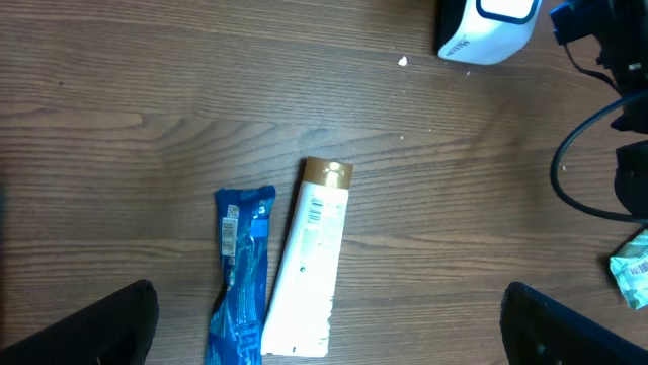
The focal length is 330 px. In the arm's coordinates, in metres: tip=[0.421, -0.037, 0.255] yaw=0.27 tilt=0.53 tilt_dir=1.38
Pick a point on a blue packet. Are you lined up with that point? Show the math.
Blue packet: pixel (244, 206)
Spot straight below the gripper: (264, 220)
Gap right in the image ≈ -0.019 m
Gap up in the image ≈ 0.014 m
Image right, in the arm's axes = (cos(yaw), sin(yaw)) = (cos(0.27), sin(0.27)) = (0.964, 0.267)
Image up, in the arm's axes = (-sin(yaw), cos(yaw)) = (-0.267, 0.964)
Move = gap right * image right + gap up * image up = -0.019 * (0.964, 0.267) + 0.014 * (-0.267, 0.964) = (-0.022, 0.008) m
New position = tip + move = (0.421, -0.037) + (-0.022, 0.008) = (0.399, -0.029) m
Length of the move = sqrt((-0.022)^2 + 0.008^2) = 0.023 m
Lined up (within 0.02 m)? 0.023 >= 0.02, so no
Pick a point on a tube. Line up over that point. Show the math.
Tube: pixel (296, 330)
Spot straight below the gripper: (264, 220)
Gap right in the image ≈ 0.035 m
Gap up in the image ≈ -0.117 m
Image right, in the arm's axes = (cos(yaw), sin(yaw)) = (cos(0.27), sin(0.27)) = (0.964, 0.267)
Image up, in the arm's axes = (-sin(yaw), cos(yaw)) = (-0.267, 0.964)
Move = gap right * image right + gap up * image up = 0.035 * (0.964, 0.267) + (-0.117) * (-0.267, 0.964) = (0.065, -0.103) m
New position = tip + move = (0.421, -0.037) + (0.065, -0.103) = (0.486, -0.140) m
Length of the move = sqrt(0.065^2 + (-0.103)^2) = 0.122 m
Lined up to begin with (within 0.02 m)? 0.122 >= 0.02, so no
